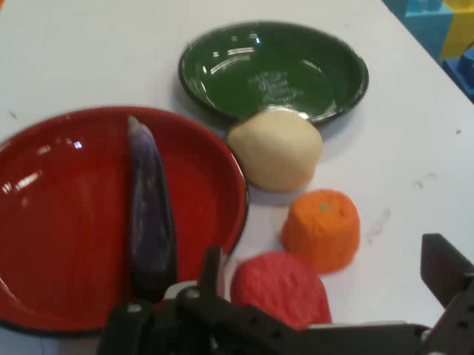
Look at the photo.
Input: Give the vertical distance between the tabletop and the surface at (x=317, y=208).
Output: About 49 mm
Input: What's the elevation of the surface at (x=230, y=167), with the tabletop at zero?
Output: About 33 mm
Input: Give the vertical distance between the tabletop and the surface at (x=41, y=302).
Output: About 0 mm
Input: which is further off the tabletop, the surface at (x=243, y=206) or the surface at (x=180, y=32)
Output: The surface at (x=243, y=206)
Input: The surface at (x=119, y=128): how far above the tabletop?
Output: About 20 mm
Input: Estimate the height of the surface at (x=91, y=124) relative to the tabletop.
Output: About 25 mm
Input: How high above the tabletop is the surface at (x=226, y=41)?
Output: About 21 mm
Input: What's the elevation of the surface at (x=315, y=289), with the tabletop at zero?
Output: About 60 mm
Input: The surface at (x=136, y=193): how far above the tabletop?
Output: About 34 mm
